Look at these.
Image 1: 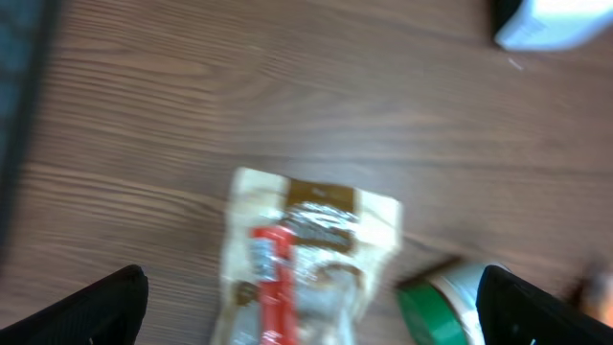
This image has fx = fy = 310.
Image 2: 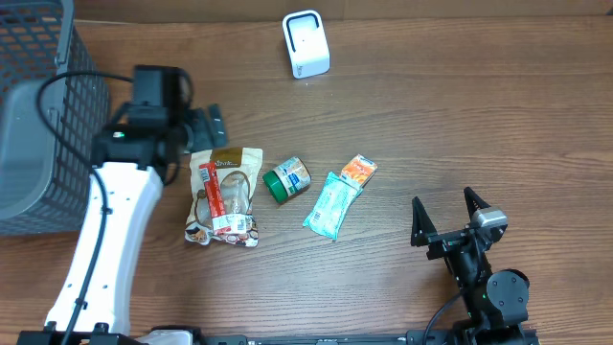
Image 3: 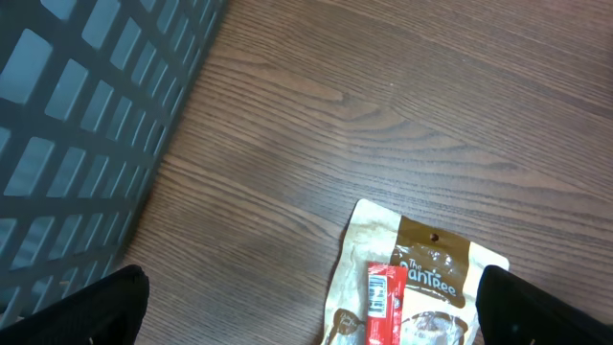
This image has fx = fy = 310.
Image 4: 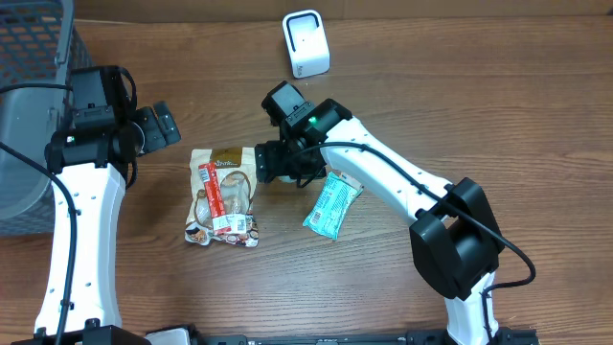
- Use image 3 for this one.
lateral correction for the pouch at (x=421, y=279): right
